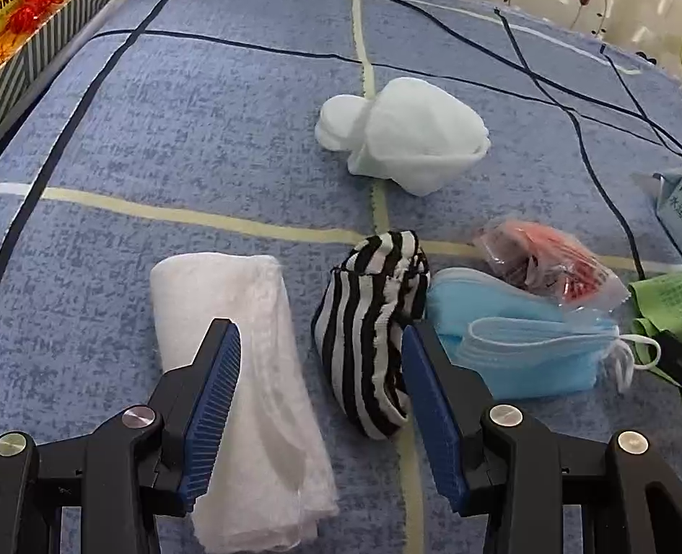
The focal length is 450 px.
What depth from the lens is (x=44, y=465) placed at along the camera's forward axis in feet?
0.21

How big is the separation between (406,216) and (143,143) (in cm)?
13.4

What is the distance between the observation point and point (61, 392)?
0.12 meters

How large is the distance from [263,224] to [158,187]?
0.05 m

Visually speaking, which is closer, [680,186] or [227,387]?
[227,387]

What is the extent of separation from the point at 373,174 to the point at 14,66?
0.22 m

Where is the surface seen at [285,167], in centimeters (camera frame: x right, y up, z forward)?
(-2.7, 5.3, 21.0)

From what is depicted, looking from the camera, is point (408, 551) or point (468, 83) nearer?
point (408, 551)

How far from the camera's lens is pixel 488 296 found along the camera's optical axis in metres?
0.17

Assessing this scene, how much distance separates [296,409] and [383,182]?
13.0cm

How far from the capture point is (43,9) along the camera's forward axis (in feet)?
0.83

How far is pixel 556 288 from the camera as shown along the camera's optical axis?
0.541ft

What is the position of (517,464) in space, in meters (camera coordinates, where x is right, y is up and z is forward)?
(0.031, -0.033, 0.069)

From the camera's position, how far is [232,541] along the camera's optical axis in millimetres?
102

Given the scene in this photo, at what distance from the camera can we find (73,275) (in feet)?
0.49

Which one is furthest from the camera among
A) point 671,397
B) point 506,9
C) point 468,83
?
point 506,9

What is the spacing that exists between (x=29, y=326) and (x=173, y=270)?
0.06 m

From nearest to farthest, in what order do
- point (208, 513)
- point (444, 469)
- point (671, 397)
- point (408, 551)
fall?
point (444, 469)
point (208, 513)
point (408, 551)
point (671, 397)

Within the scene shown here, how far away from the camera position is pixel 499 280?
0.18 meters

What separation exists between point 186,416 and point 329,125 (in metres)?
0.17

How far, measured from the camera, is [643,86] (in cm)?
42.0

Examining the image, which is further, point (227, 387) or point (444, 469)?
point (227, 387)

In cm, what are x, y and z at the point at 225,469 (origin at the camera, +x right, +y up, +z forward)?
(-3.0, -5.3, 11.0)
